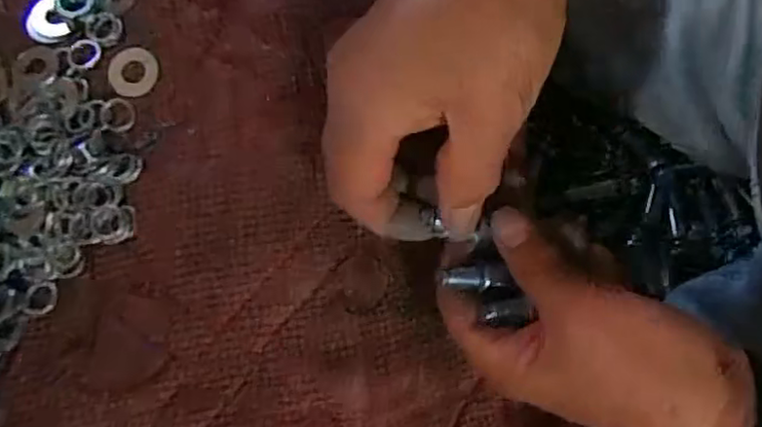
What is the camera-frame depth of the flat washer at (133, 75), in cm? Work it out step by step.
Opposite edges: (107, 72), (159, 72)
Real span across the line of sight ~ 2.3 cm
Apparent span = 159 - 107 = 52 px
Focal length ~ 650 px
Distance = focal length * real span / apparent span = 650 * 2.3 / 52 = 28.7 cm
